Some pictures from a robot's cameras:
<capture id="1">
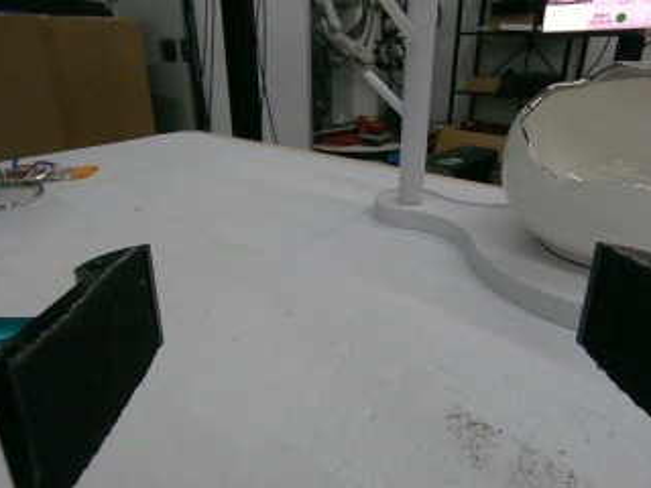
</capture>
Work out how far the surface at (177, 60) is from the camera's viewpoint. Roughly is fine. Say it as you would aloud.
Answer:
Seventy-nine inches.
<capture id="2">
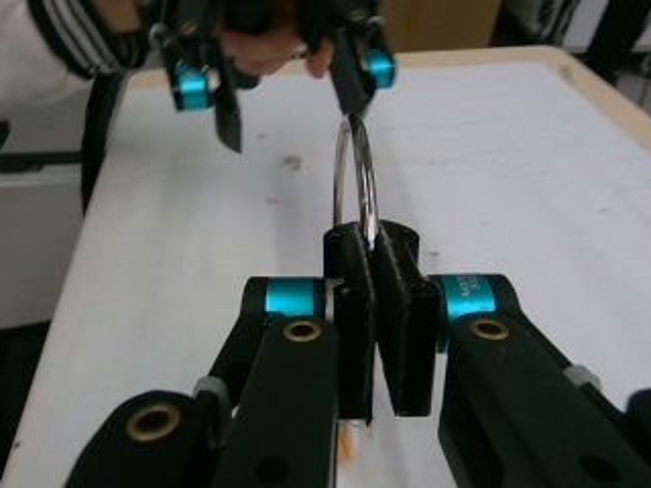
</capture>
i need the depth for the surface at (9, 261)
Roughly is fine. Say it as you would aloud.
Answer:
Forty-five inches.
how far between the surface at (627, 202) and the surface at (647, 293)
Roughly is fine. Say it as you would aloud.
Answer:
Four inches.
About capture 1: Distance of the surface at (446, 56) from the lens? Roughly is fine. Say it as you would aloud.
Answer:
One hundred ten inches.
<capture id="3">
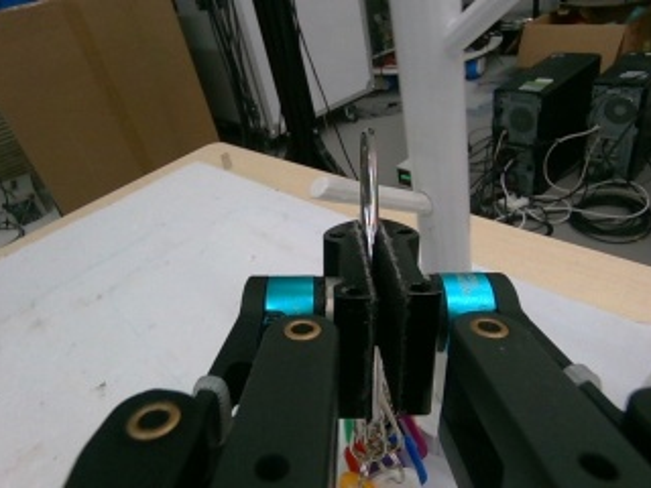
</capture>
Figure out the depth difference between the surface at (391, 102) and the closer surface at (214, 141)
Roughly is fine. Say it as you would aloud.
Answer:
Twenty-three inches.
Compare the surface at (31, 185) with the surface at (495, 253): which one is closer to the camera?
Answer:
The surface at (495, 253).
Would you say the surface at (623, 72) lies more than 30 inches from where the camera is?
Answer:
Yes.
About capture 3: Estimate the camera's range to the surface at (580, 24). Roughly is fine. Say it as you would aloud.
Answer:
Eighty-one inches.
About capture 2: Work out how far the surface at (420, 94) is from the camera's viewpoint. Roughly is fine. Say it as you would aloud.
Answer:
Nineteen inches.
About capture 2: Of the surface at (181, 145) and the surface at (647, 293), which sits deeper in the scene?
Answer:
The surface at (181, 145).
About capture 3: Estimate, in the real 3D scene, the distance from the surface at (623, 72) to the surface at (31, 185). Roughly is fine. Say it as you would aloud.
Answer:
Ninety-three inches.
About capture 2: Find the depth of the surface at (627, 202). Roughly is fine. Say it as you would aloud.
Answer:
Fourteen inches.
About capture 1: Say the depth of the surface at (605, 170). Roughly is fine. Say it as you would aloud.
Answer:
Eleven inches.
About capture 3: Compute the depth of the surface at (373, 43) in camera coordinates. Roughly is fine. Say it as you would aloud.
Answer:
One hundred one inches.
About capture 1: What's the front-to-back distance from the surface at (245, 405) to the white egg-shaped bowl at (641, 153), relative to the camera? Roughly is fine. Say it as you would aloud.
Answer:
Four inches.
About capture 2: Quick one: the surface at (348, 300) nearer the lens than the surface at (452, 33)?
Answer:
Yes.
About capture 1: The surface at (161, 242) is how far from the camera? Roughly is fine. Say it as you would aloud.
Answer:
Thirteen inches.
